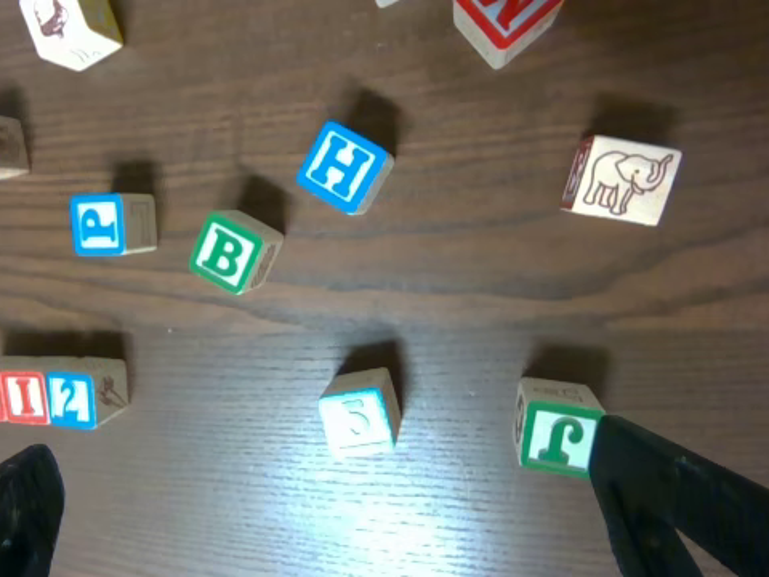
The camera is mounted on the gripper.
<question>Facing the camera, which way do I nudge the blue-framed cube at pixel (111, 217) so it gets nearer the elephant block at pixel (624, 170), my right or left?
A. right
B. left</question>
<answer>B.</answer>
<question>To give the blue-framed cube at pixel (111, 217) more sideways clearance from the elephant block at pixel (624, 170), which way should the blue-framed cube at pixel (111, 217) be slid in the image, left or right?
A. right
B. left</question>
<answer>B.</answer>
